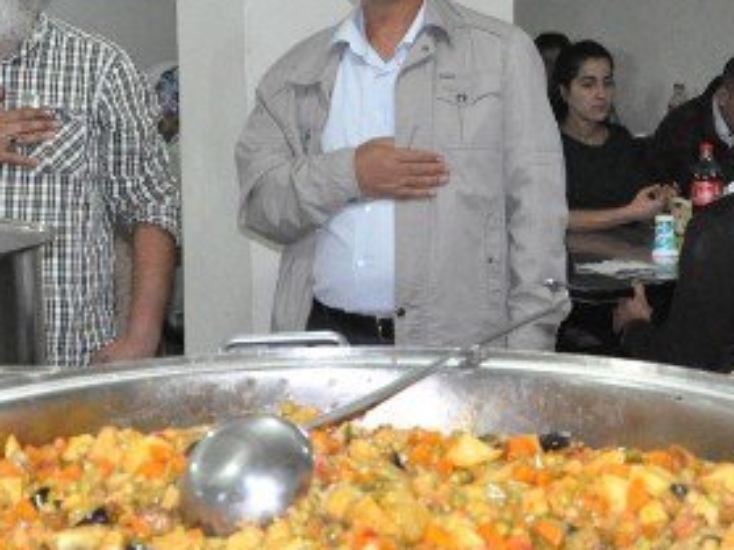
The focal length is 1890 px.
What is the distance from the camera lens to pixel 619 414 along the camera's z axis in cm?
146

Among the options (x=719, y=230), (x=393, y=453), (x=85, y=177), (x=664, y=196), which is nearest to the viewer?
(x=393, y=453)

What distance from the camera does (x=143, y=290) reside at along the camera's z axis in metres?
2.89

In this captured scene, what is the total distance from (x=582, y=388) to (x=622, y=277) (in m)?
3.08

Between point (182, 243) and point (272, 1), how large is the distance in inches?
29.6

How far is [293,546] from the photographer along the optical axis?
3.96ft

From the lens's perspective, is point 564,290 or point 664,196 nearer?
point 564,290

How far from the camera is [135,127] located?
115 inches

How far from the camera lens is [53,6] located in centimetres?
927

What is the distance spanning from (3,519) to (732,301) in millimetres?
2615

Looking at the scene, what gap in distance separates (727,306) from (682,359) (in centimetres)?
15

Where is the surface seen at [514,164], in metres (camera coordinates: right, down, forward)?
(0.25, -0.19, 3.19)

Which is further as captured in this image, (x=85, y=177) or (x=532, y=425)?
(x=85, y=177)

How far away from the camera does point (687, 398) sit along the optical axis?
143 cm

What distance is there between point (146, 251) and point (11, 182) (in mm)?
233

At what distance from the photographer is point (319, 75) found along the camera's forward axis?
3.32 m

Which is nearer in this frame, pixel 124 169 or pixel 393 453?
pixel 393 453

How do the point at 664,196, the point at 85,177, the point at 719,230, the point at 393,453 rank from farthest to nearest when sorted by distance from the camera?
1. the point at 664,196
2. the point at 719,230
3. the point at 85,177
4. the point at 393,453

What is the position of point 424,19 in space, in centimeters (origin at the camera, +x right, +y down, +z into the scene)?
(10, -44, 323)

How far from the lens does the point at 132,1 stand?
9689mm

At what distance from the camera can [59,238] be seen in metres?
2.89

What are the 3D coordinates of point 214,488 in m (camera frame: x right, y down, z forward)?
(-0.10, 0.14, 1.28)

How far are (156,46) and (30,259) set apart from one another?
800cm
